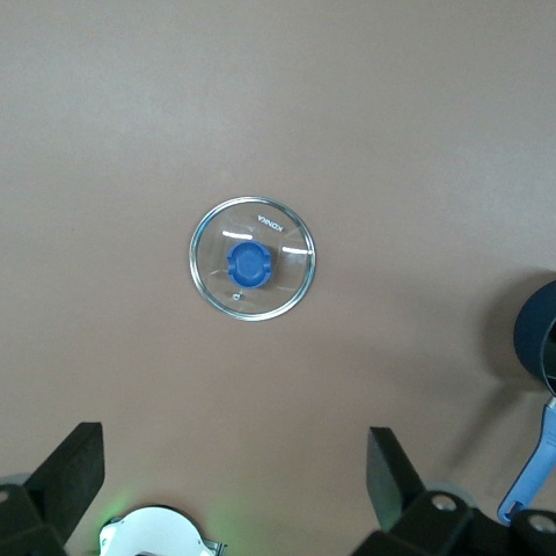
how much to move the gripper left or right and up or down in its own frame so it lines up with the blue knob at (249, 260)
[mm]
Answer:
left by 9 millimetres and up by 55 millimetres
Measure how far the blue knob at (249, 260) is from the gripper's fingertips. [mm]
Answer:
415 millimetres
